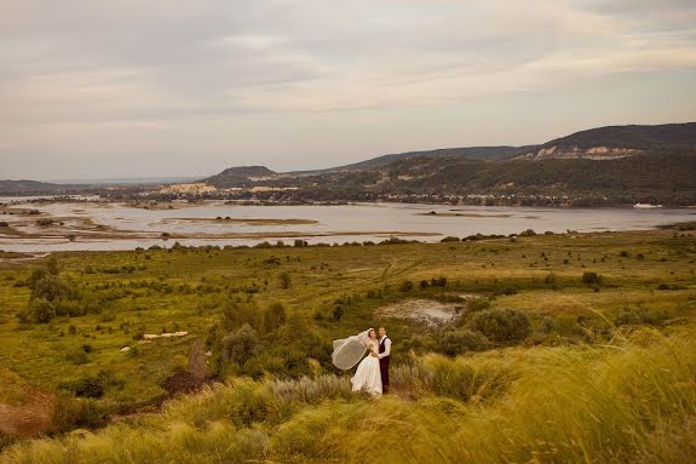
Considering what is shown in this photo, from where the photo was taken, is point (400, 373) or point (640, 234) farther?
point (640, 234)

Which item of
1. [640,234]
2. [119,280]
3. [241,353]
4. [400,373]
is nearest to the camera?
[400,373]

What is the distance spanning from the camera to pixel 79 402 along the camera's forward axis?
15.2 m

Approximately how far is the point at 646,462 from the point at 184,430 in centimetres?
678

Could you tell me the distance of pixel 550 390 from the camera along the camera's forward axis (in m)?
4.25

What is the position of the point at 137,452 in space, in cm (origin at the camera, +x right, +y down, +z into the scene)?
(-298, 312, 658)

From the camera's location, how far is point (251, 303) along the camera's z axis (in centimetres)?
2453

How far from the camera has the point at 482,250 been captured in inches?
2411

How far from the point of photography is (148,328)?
90.4 feet

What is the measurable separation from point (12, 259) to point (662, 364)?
69205 mm

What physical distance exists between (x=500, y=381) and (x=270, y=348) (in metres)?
13.2

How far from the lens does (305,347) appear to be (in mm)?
19957

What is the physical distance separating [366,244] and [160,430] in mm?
59290

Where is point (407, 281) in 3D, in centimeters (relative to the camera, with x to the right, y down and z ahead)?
(443, 399, 3971)

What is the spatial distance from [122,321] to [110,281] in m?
15.3

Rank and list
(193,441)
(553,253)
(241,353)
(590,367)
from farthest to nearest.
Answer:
(553,253), (241,353), (193,441), (590,367)

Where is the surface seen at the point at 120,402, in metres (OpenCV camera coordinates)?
(-8.06, 6.06, 16.40)

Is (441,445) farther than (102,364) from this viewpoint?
No

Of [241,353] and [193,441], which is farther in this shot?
[241,353]

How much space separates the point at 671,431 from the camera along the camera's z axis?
2.75 meters

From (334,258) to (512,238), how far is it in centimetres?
2782

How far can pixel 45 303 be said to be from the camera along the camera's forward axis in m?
29.5

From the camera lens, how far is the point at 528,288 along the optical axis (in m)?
37.2
